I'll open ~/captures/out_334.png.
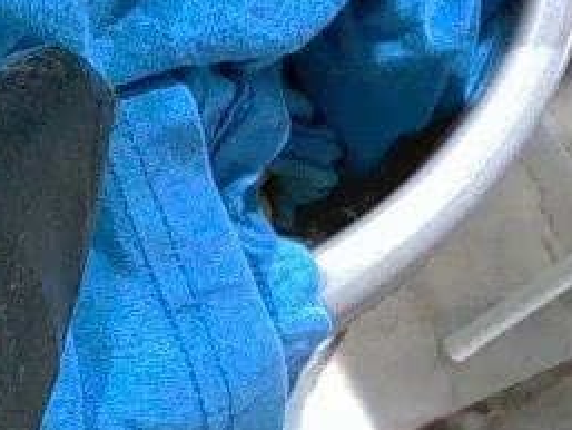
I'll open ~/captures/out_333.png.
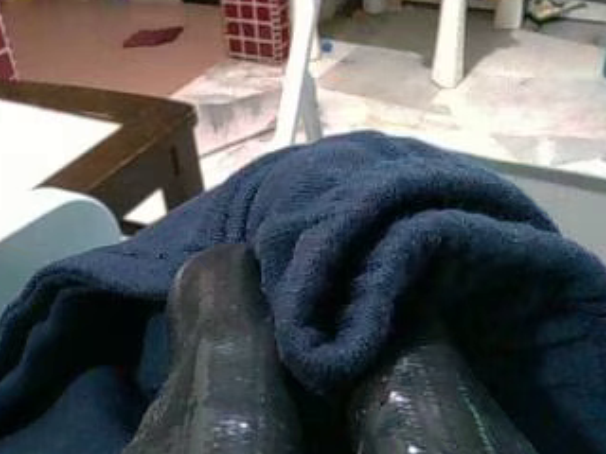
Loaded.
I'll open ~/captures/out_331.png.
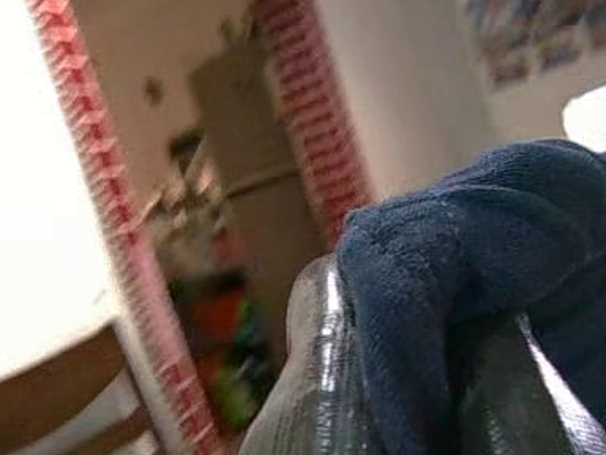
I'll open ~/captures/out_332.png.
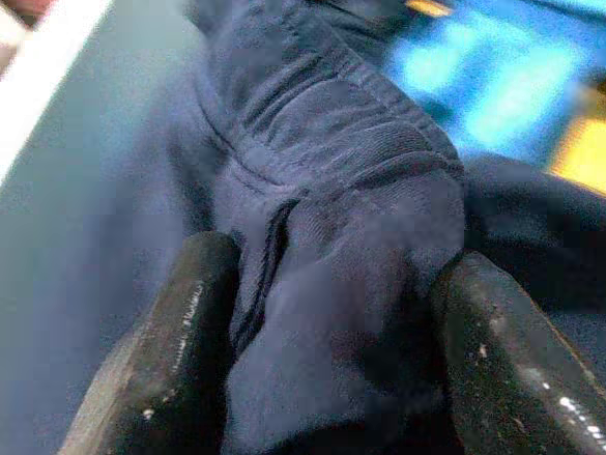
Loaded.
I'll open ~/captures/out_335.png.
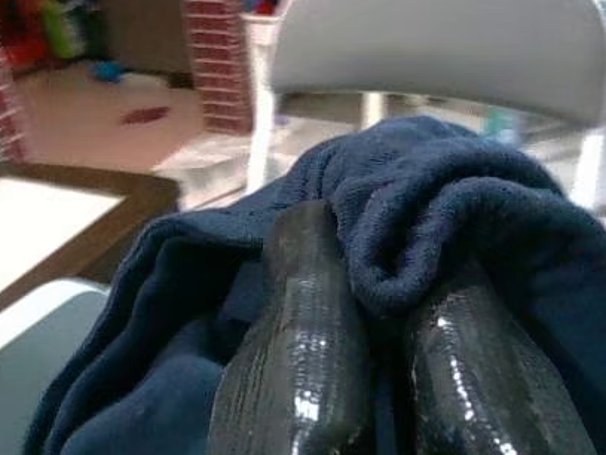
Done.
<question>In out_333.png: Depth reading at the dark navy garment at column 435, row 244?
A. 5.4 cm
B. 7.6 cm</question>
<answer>B</answer>
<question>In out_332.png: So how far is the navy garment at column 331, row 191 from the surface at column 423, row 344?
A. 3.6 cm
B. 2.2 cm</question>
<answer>A</answer>
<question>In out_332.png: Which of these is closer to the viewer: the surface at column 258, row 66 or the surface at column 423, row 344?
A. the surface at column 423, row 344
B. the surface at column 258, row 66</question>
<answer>A</answer>
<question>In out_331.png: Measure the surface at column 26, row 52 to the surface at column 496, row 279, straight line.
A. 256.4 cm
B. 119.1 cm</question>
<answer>B</answer>
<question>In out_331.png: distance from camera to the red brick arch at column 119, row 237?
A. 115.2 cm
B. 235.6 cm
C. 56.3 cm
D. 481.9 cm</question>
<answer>A</answer>
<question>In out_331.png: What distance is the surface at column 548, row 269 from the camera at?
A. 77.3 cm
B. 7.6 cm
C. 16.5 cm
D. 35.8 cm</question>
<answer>B</answer>
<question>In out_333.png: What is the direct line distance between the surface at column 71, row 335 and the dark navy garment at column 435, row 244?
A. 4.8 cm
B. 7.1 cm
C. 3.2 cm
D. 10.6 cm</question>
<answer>B</answer>
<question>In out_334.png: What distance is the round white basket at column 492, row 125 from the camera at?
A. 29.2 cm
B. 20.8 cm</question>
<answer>B</answer>
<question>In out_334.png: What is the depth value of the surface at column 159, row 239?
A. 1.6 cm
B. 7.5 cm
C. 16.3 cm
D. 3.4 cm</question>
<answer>C</answer>
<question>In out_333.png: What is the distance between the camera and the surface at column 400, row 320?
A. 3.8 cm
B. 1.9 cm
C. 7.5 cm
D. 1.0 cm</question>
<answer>C</answer>
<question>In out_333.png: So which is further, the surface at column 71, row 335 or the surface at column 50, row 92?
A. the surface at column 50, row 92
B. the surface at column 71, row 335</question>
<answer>A</answer>
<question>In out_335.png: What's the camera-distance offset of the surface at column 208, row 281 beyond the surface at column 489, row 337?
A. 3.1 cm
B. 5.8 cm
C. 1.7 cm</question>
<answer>B</answer>
